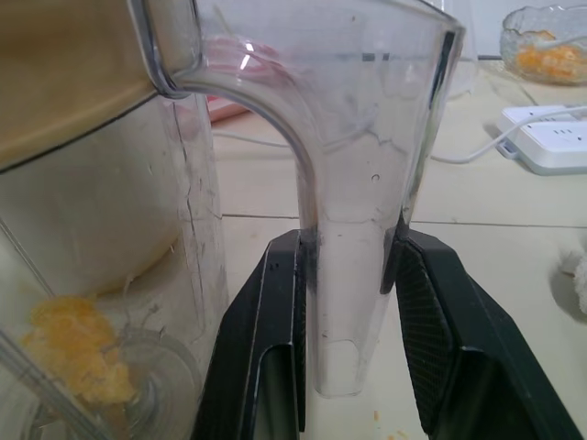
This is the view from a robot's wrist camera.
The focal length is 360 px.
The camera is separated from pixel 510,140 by 12.9 inches.
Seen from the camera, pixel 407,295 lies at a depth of 3.1 inches.
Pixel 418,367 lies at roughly 2.8 inches from the camera.
